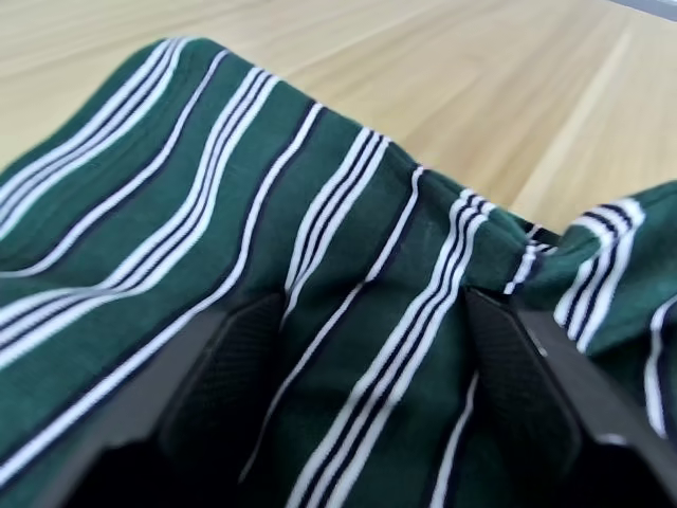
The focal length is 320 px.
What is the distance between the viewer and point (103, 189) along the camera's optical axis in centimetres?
10.9

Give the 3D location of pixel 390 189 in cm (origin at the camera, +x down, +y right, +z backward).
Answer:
(-2.9, 1.6, -11.2)

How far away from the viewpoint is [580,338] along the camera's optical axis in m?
0.086

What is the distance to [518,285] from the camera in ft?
0.306

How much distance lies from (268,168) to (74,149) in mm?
72

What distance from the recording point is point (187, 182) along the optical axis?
11.1cm

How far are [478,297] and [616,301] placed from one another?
42 millimetres

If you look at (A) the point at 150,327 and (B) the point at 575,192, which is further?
(B) the point at 575,192

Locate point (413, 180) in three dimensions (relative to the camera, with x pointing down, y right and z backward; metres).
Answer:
(-0.033, 0.024, -0.114)

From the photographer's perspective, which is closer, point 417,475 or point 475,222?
point 417,475

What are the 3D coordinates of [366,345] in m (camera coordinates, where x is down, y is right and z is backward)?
(0.020, 0.006, -0.088)

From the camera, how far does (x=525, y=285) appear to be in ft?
0.305

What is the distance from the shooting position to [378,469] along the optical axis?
7.4 centimetres

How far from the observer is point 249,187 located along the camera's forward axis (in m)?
0.112

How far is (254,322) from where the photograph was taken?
3.00 inches

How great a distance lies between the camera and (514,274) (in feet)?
0.314

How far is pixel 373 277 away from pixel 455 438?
48 millimetres

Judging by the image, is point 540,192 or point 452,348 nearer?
point 452,348

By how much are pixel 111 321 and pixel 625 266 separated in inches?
5.62

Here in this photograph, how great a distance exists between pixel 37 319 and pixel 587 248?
149mm

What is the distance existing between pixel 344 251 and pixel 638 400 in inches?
3.34
